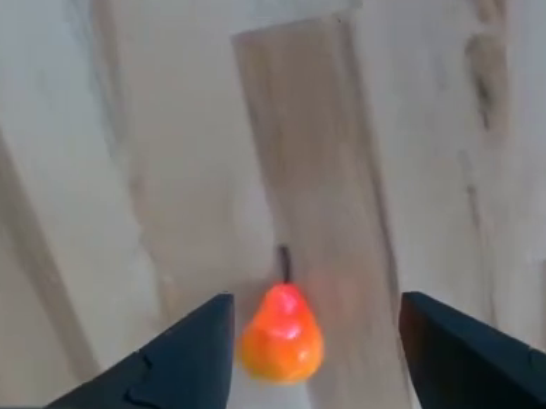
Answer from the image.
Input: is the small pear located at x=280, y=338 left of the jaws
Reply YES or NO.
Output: YES
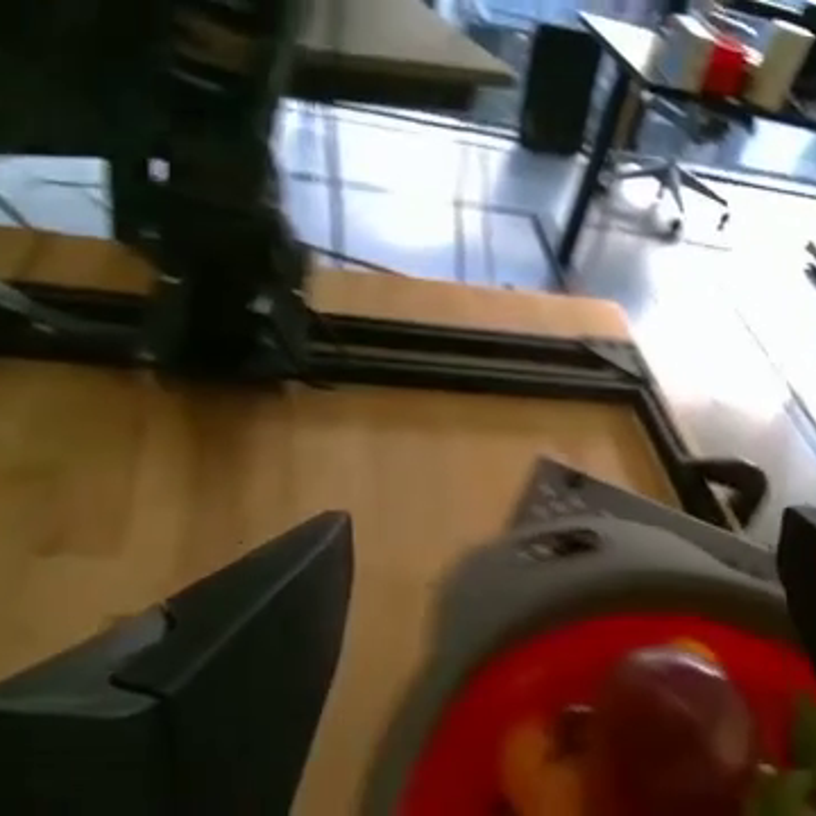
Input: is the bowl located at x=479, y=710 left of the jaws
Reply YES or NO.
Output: YES
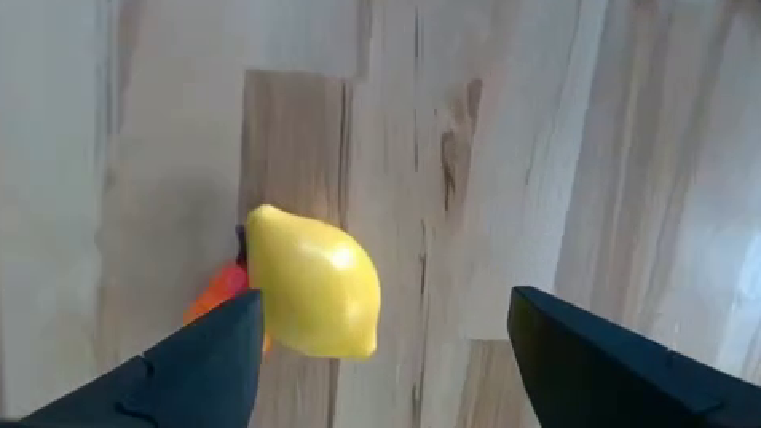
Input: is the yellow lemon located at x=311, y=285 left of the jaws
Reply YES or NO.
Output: YES
